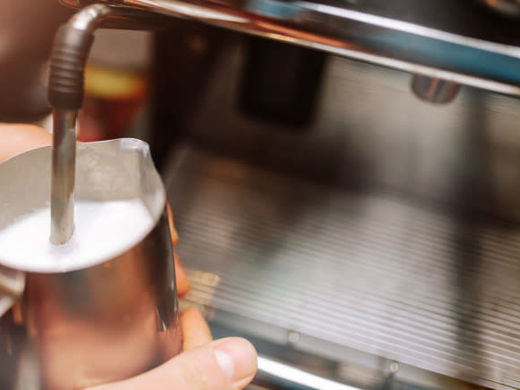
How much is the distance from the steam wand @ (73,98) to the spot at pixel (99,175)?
~10.2cm
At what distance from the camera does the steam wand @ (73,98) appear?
~31.0cm
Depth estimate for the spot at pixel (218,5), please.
~39.2cm
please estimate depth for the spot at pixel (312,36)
~38.9cm
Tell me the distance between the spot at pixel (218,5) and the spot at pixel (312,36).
~5.7cm
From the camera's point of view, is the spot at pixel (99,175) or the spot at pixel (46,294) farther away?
the spot at pixel (99,175)
